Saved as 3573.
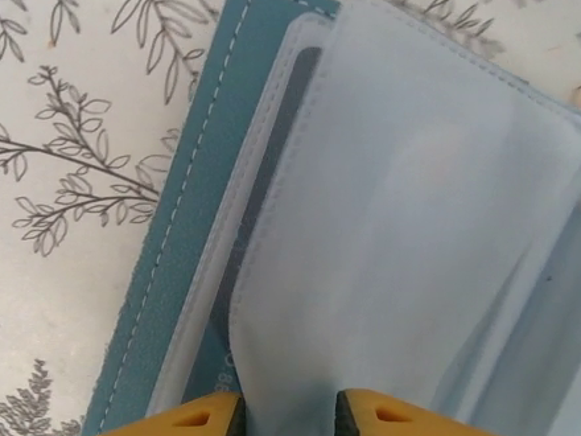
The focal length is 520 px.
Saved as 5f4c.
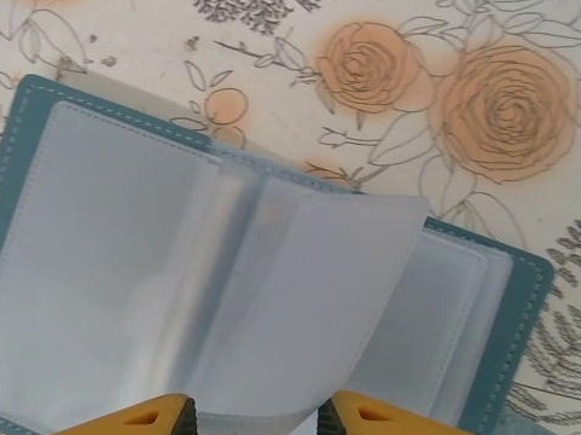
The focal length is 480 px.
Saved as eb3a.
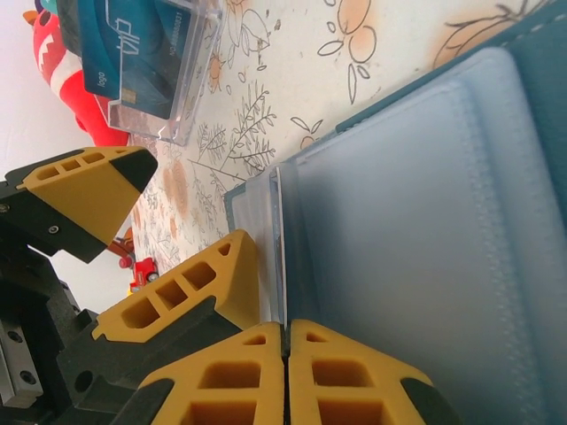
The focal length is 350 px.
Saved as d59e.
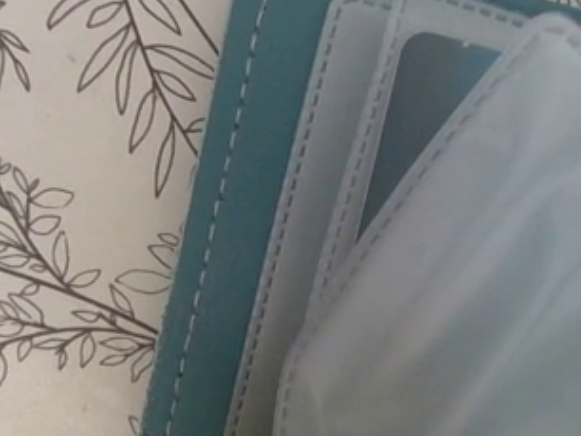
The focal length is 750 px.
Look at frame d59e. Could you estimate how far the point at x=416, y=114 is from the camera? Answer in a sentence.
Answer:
In camera coordinates, the point at x=416, y=114 has a depth of 92 millimetres.
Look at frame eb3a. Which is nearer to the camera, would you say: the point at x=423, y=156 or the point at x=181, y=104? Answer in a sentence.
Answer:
Of the two, the point at x=423, y=156 and the point at x=181, y=104, the one nearest the camera is the point at x=423, y=156.
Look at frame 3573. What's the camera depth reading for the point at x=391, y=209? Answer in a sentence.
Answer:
The image puts the point at x=391, y=209 at a depth of 87 millimetres.
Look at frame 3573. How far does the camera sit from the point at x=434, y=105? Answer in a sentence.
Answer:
The camera is separated from the point at x=434, y=105 by 88 millimetres.
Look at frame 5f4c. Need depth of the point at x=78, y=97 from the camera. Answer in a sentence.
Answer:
Seen from the camera, the point at x=78, y=97 lies at a depth of 140 millimetres.
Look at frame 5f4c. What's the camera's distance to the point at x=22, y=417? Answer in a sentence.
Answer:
In camera coordinates, the point at x=22, y=417 has a depth of 132 millimetres.
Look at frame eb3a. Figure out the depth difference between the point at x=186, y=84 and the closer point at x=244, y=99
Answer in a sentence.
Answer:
The depth of the point at x=186, y=84 exceeds that of the point at x=244, y=99 by 50 millimetres.
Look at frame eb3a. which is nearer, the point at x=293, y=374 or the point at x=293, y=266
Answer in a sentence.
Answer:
Between the point at x=293, y=374 and the point at x=293, y=266, the lens is nearest to the point at x=293, y=374.
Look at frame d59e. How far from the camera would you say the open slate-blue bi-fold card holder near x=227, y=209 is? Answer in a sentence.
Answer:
Relative to the camera, the open slate-blue bi-fold card holder near x=227, y=209 sits at a depth of 96 millimetres.
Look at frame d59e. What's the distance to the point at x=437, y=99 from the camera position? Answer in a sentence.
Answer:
The distance from the camera to the point at x=437, y=99 comes out to 92 millimetres.
